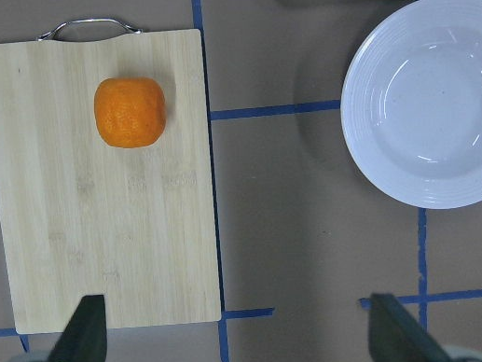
How broad is the orange at (130, 111)? Measure in millimeters. No need to be exact.

roughly 67 mm

Estimate the distance between the camera and the plate at (418, 101). Measure in millimeters. No need to be exact.

roughly 475 mm

